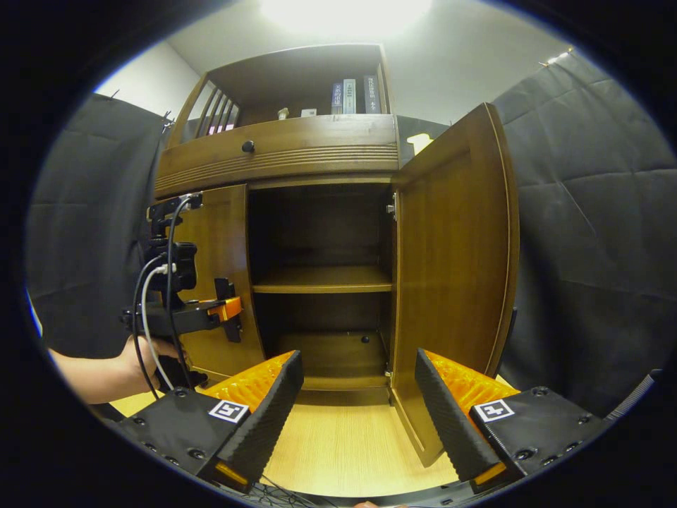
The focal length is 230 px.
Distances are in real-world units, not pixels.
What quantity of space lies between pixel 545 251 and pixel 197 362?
1.227m

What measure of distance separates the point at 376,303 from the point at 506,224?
710 millimetres

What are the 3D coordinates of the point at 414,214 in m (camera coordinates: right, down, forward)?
(0.101, -0.061, 0.290)

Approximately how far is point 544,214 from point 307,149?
85.6 centimetres

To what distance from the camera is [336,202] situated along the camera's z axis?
0.734 m

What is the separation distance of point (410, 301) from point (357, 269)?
0.297 m

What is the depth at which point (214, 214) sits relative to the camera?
0.410 m

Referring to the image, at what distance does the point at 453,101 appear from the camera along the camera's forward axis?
1040 mm

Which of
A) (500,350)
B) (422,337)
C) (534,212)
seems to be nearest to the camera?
(500,350)

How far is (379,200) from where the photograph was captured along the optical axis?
654mm

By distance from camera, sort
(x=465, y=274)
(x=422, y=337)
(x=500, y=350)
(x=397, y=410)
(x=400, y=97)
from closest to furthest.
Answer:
(x=500, y=350) → (x=465, y=274) → (x=422, y=337) → (x=397, y=410) → (x=400, y=97)

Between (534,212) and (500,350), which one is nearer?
(500,350)

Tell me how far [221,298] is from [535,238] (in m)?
1.046

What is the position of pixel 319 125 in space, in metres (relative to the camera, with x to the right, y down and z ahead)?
(-0.043, -0.289, 0.382)

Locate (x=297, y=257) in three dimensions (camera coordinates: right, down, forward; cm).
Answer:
(-13.9, 1.5, 76.6)

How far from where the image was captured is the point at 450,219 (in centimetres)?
18.9

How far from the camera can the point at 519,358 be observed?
677 mm

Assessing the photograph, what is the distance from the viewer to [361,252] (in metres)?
0.751

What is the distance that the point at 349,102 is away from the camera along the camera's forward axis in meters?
0.489

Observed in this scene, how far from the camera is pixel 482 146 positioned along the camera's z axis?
123 mm

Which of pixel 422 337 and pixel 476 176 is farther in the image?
pixel 422 337

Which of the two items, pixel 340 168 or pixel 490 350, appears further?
pixel 340 168

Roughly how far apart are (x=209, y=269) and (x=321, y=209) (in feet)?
1.433
